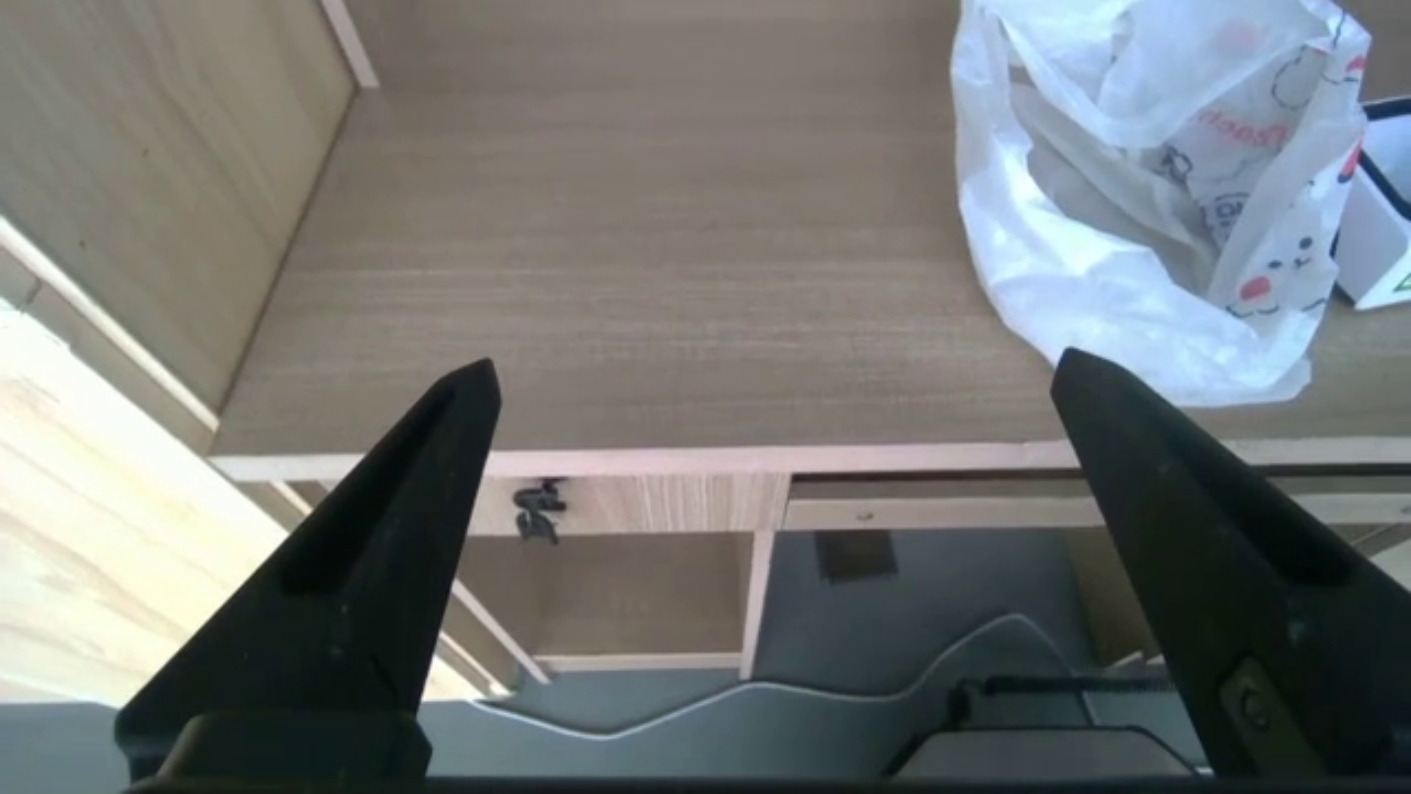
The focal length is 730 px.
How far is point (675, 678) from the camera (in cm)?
96.7
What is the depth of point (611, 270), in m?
0.436
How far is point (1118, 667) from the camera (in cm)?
94.5
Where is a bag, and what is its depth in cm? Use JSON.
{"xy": [1162, 122], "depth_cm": 47.9}
